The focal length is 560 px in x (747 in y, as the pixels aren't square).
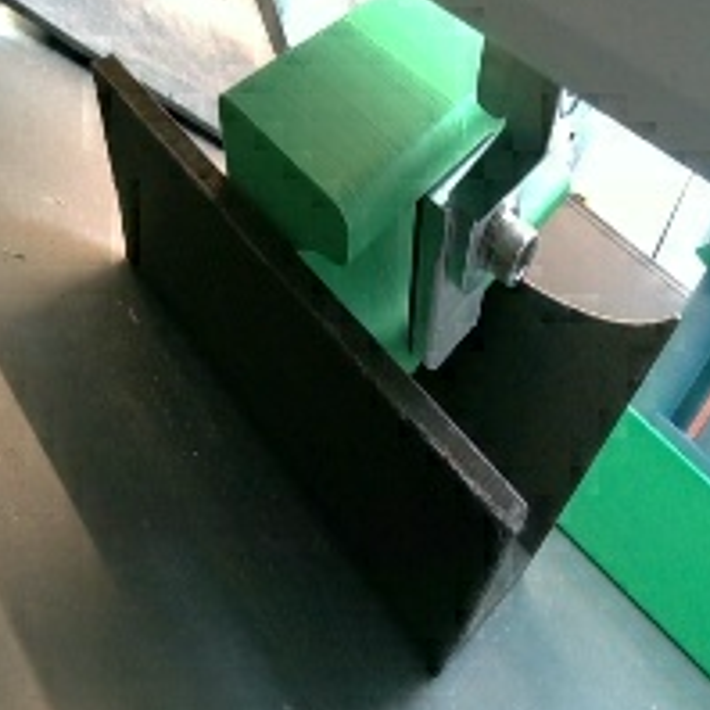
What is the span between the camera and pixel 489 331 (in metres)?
0.18

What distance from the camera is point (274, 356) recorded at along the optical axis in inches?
4.51

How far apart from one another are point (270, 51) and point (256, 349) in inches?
14.96

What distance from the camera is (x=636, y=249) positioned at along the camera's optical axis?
0.57 m

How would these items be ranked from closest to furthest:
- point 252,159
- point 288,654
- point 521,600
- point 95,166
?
1. point 288,654
2. point 252,159
3. point 521,600
4. point 95,166

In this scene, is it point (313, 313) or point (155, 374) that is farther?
point (155, 374)

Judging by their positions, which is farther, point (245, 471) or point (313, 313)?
point (245, 471)

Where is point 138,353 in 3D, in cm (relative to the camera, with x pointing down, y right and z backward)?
(0.0, -4.9, -12.7)

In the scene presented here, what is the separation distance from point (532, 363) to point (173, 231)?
11.0 centimetres

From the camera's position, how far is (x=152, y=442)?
0.11 meters

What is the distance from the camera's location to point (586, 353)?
0.17 meters

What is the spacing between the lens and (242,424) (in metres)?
0.13

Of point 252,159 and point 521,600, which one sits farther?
point 521,600

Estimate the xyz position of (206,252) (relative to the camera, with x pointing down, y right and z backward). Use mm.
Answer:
(-16, -32, -121)

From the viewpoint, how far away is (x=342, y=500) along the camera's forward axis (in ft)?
0.37

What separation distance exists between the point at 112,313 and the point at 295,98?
59 millimetres

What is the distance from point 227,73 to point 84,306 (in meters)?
0.31

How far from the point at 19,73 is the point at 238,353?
0.16 meters

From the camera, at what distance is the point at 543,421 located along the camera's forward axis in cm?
17.2

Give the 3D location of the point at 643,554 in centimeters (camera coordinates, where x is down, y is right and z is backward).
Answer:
(6.4, 12.3, -23.4)

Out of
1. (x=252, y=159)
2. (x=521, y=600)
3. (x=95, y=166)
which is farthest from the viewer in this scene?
(x=95, y=166)

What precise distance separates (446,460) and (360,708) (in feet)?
0.12

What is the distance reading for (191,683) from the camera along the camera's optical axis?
75 mm
